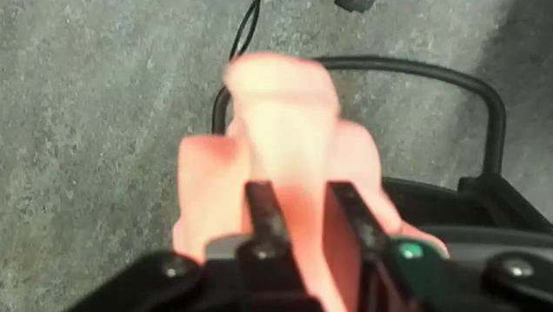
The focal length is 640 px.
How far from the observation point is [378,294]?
138mm

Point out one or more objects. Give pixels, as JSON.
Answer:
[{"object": "cloth", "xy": [287, 135]}]

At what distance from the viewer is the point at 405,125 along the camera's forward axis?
1424mm

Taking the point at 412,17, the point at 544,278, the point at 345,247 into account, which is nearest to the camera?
the point at 544,278

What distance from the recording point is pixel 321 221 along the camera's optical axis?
17.1 centimetres

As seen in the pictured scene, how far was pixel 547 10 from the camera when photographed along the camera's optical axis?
135.0 centimetres

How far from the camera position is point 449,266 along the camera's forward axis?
0.130m

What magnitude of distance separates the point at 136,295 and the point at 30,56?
1.428 metres

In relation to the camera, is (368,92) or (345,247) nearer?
(345,247)

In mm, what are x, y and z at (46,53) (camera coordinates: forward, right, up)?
(1404, -527, 236)

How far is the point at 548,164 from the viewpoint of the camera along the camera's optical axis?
143.0 cm

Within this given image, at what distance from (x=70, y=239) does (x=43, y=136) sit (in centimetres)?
26.6

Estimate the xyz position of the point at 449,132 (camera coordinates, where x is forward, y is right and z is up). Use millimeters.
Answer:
(1426, 359, 52)

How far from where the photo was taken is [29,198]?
1500 millimetres

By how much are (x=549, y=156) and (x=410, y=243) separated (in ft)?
4.572

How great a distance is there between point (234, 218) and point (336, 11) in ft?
4.061

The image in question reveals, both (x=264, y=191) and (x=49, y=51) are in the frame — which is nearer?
(x=264, y=191)

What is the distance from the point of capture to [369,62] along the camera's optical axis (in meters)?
1.375
